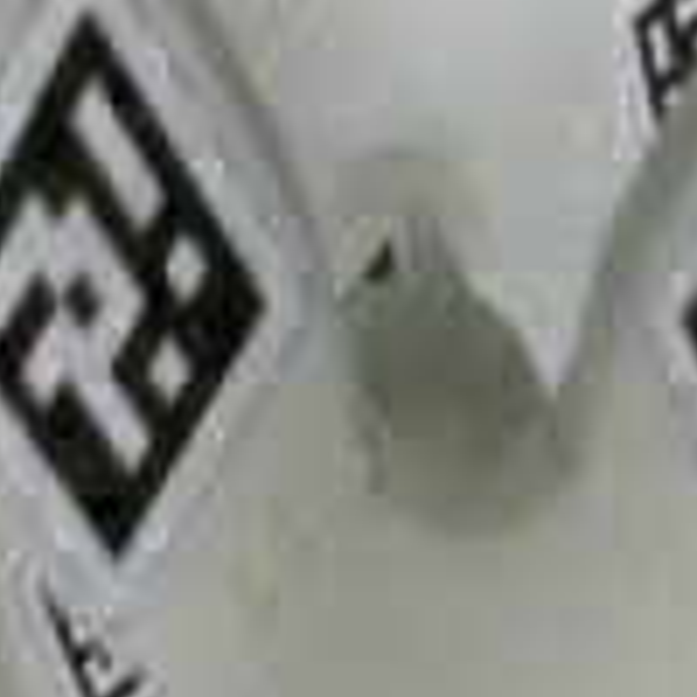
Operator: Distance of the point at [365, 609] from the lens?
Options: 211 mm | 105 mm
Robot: 105 mm
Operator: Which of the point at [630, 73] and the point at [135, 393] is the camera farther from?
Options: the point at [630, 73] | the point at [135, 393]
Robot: the point at [630, 73]
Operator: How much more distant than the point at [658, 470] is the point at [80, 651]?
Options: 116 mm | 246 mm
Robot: 116 mm
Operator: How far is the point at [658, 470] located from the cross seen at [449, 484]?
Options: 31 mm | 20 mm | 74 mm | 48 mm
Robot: 20 mm
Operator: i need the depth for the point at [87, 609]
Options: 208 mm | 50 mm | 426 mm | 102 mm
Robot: 102 mm
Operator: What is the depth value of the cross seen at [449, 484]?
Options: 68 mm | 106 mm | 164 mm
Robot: 106 mm
